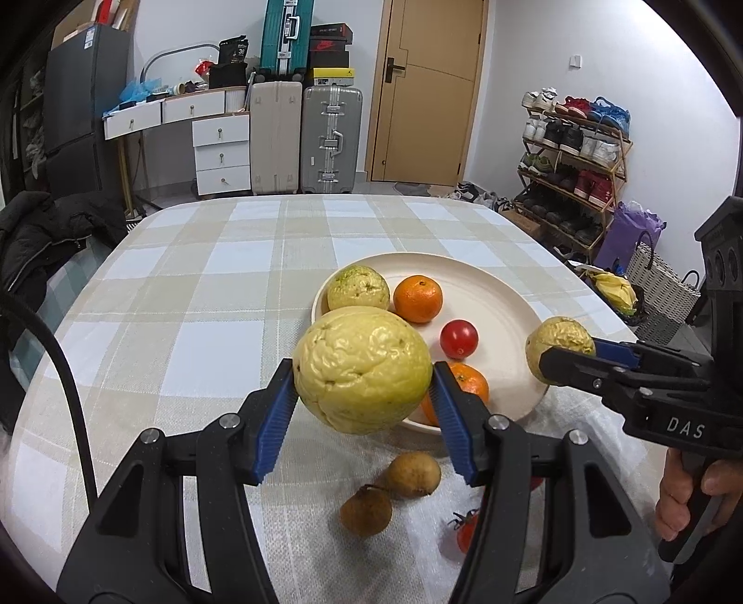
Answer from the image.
**If the camera swivels sideways, in which direction, right or left, is the shoe rack at (571, 153) lost before it is ever centred? Format: JSON**
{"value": "left"}

**If the hand sits mid-frame, which side of it, right or left, has less room to spare because of the shoe rack at (571, 153)? Format: JSON**
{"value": "right"}

